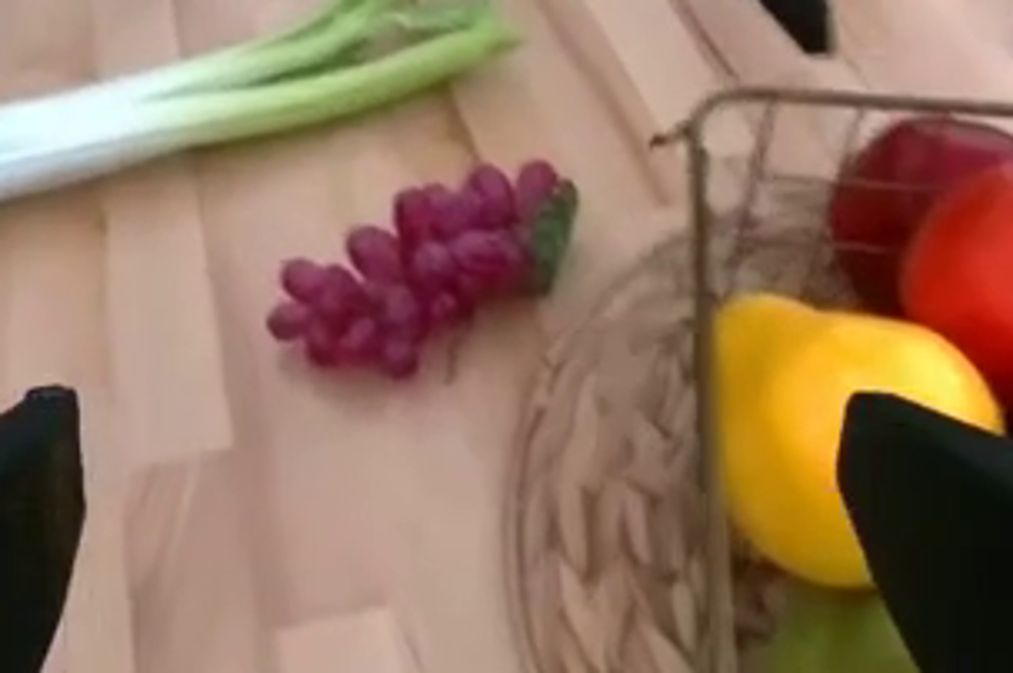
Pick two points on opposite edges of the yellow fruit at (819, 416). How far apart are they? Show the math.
True span ≈ 7.1 cm
Opposite edges: (733, 523), (897, 322)
Span in pixels = √((897 − 733)² + (523 − 322)²) = 259 px
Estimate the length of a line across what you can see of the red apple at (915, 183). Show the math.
True span ≈ 7.3 cm
Opposite edges: (842, 267), (972, 120)
Span in pixels = √((972 − 842)² + (267 − 120)²) = 196 px
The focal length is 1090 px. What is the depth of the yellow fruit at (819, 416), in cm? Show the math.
Distance = focal length × true span ÷ span in pixels = 1090 × 7.1 ÷ 259 = 29.9 cm
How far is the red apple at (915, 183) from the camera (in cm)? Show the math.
Distance = focal length × true span ÷ span in pixels = 1090 × 7.3 ÷ 196 = 40.6 cm
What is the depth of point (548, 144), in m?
0.537
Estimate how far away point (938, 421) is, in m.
0.097
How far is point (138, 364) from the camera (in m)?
0.459
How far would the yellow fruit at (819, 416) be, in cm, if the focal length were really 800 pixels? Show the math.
Distance = focal length × true span ÷ span in pixels = 800 × 7.1 ÷ 259 = 21.9 cm
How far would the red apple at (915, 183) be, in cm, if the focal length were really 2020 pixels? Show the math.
Distance = focal length × true span ÷ span in pixels = 2020 × 7.3 ÷ 196 = 75.2 cm
